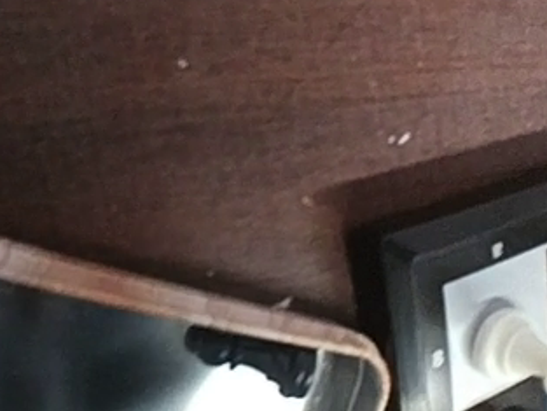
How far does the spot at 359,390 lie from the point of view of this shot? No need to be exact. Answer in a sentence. By my estimate, the spot at 359,390 is 13 cm from the camera.
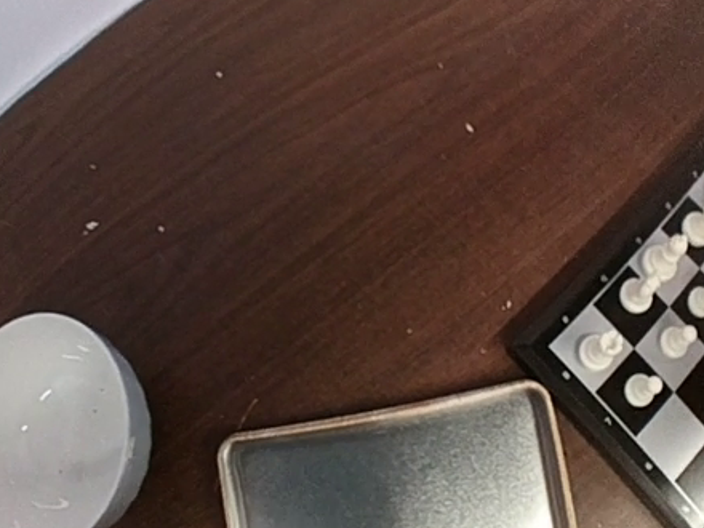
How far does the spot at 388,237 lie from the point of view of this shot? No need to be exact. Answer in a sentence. By my estimate, the spot at 388,237 is 30 cm from the camera.
